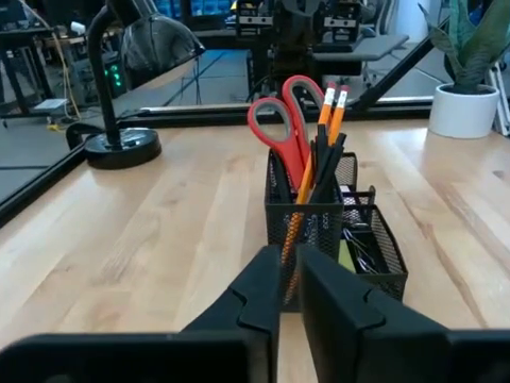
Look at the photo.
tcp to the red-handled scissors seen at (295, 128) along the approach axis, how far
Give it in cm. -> 19.3 centimetres
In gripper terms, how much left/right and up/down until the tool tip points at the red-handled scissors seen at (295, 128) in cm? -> right 2.5 centimetres, then up 1.0 centimetres
